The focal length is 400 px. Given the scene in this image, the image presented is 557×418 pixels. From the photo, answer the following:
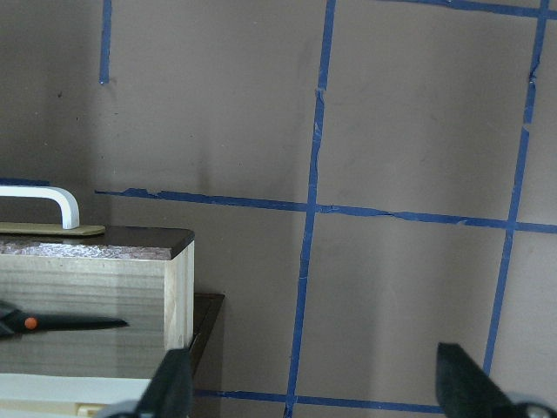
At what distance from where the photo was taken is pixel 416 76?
17.90 inches

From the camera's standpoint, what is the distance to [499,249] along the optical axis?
0.481 metres

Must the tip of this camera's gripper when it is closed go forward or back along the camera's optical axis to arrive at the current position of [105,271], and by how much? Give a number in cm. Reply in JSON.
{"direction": "forward", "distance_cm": 19.4}

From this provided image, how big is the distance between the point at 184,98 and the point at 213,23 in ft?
0.290

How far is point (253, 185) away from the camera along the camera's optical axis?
468mm

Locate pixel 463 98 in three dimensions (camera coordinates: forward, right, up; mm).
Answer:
(459, 208, 125)

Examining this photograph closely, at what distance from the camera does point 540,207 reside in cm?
47.6

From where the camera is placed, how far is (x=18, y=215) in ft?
1.536

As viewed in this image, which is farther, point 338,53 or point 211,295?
point 211,295

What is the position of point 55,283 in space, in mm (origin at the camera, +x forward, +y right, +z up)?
(355, -198, -65)

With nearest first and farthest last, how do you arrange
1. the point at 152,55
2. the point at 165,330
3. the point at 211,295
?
the point at 165,330, the point at 152,55, the point at 211,295

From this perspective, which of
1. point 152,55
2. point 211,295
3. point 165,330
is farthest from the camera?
point 211,295

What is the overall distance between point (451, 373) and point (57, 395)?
0.775 ft

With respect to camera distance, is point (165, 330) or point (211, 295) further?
point (211, 295)

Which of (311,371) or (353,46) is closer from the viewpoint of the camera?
(353,46)

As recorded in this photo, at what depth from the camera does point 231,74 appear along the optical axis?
452 millimetres

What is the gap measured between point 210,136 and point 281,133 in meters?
0.081

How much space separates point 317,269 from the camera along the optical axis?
0.481 metres

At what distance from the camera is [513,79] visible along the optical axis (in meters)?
0.456

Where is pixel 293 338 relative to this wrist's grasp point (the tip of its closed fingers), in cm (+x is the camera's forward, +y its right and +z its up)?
(33.1, 0.5, -9.9)

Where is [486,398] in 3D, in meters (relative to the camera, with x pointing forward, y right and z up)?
(0.110, 0.056, -0.052)

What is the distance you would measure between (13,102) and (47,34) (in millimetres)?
85

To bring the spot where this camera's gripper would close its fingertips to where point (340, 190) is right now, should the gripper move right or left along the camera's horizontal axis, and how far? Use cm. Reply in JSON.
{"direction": "right", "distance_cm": 5.8}

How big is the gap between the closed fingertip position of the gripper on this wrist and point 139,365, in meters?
0.254

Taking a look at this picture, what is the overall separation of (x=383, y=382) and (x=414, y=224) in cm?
20.1

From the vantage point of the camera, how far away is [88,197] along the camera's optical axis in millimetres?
467

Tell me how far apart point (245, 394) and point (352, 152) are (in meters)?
0.321
